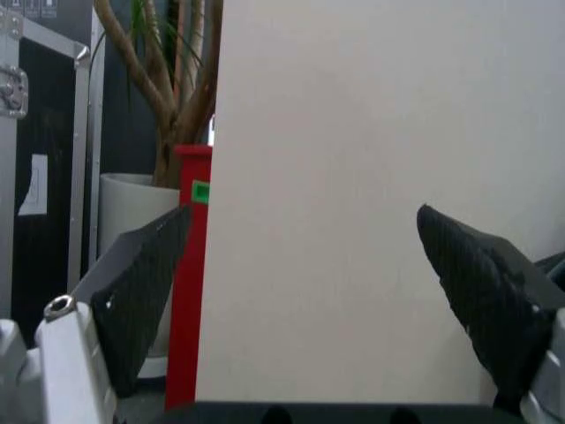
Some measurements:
Query: quick check: the spot at pixel x=365, y=73 or the spot at pixel x=254, y=394 closer to cam?
Result: spot at pixel x=365, y=73
Query: From where the camera is, is the spot at pixel x=158, y=393 the more distant one compared to the spot at pixel x=332, y=32?
Result: yes
Query: Is the spot at pixel x=127, y=111 at a shallower depth than the spot at pixel x=430, y=383?
Result: no
Query: Is distance camera to the spot at pixel x=268, y=111 smaller than 650 millimetres?
Result: yes
Query: how far is it the spot at pixel x=332, y=32 to the spot at pixel x=268, y=111
Report lengths in millimeters. Leave out the unit.
Result: 141
Query: Find the real distance, not the image one, between the spot at pixel x=127, y=111 and the spot at pixel x=365, y=73. Report lengths in millimeters. Leave out the unit.
Result: 1024
